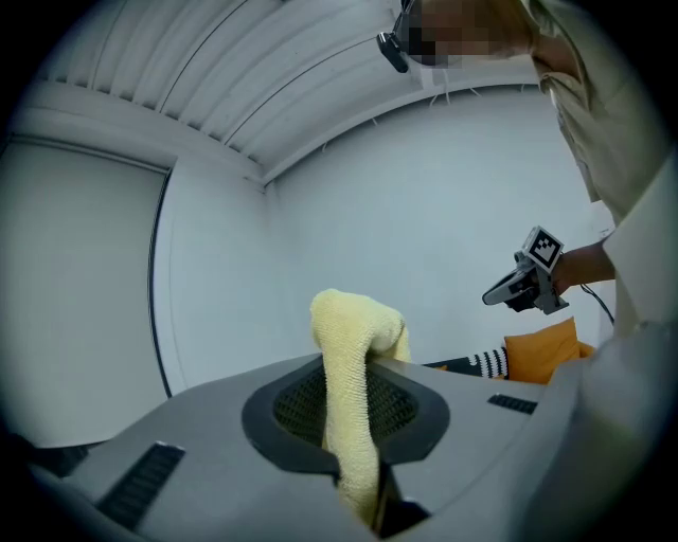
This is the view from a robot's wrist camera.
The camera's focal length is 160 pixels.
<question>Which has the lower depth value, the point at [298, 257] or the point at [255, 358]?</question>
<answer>the point at [255, 358]</answer>
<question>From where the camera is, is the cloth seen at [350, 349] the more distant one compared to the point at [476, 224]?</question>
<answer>no</answer>
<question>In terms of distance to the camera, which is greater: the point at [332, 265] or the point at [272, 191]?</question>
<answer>the point at [272, 191]</answer>
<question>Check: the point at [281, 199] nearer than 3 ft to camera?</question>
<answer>no</answer>
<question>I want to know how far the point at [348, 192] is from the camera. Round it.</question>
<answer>4 ft</answer>
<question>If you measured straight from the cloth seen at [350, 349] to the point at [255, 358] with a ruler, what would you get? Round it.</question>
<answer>5 ft</answer>
